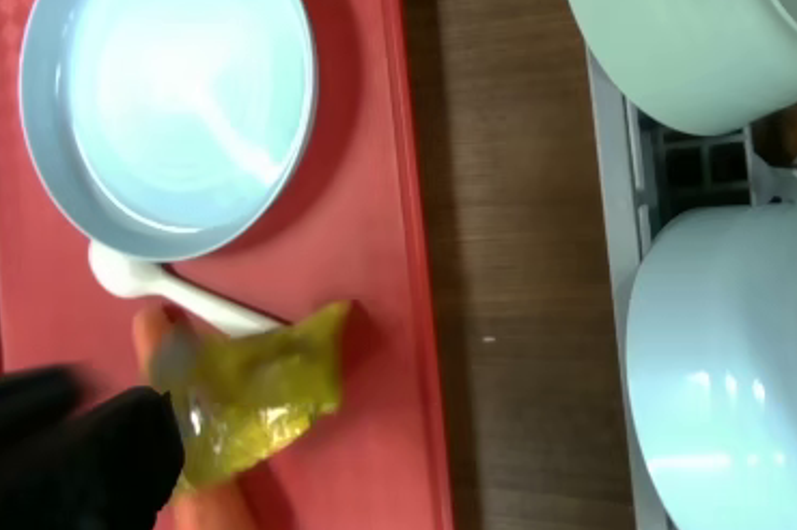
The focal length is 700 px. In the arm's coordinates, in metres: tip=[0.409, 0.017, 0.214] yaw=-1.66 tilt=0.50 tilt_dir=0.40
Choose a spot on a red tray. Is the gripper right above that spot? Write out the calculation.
Red tray: at (350, 490)
Spot straight below the gripper: (600, 287)
Gap right in the picture ≈ -0.136 m
Gap up in the picture ≈ -0.124 m
Picture right, in the arm's axes = (cos(yaw), sin(yaw)) = (cos(-1.66), sin(-1.66)) = (-0.089, -0.996)
Picture up, in the arm's axes = (-sin(yaw), cos(yaw)) = (0.996, -0.089)
Move = gap right · picture right + gap up · picture up = -0.136 · (-0.089, -0.996) + (-0.124) · (0.996, -0.089) = (-0.111, 0.146) m
New position = tip + move = (0.409, 0.017) + (-0.111, 0.146) = (0.298, 0.163) m
Distance to move = √((-0.111)² + 0.146²) = 0.183 m
Lined up (within 0.02 m)? 0.183 ≥ 0.02, so no
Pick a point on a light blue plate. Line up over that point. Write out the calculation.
Light blue plate: at (169, 48)
Spot straight below the gripper: (600, 287)
Gap right in the picture ≈ -0.242 m
Gap up in the picture ≈ 0.101 m
Picture right, in the arm's axes = (cos(yaw), sin(yaw)) = (cos(-1.66), sin(-1.66)) = (-0.089, -0.996)
Picture up, in the arm's axes = (-sin(yaw), cos(yaw)) = (0.996, -0.089)
Move = gap right · picture right + gap up · picture up = -0.242 · (-0.089, -0.996) + 0.101 · (0.996, -0.089) = (0.122, 0.232) m
New position = tip + move = (0.409, 0.017) + (0.122, 0.232) = (0.531, 0.249) m
Distance to move = √(0.122² + 0.232²) = 0.262 m
Lined up already (within 0.02 m)? 0.262 ≥ 0.02, so no
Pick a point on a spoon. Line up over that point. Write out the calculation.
Spoon: at (130, 276)
Spot straight below the gripper: (600, 287)
Gap right in the picture ≈ -0.262 m
Gap up in the picture ≈ -0.021 m
Picture right, in the arm's axes = (cos(yaw), sin(yaw)) = (cos(-1.66), sin(-1.66)) = (-0.089, -0.996)
Picture up, in the arm's axes = (-sin(yaw), cos(yaw)) = (0.996, -0.089)
Move = gap right · picture right + gap up · picture up = -0.262 · (-0.089, -0.996) + (-0.021) · (0.996, -0.089) = (0.002, 0.263) m
New position = tip + move = (0.409, 0.017) + (0.002, 0.263) = (0.411, 0.280) m
Distance to move = √(0.002² + 0.263²) = 0.263 m
Lined up already (within 0.02 m)? 0.263 ≥ 0.02, so no
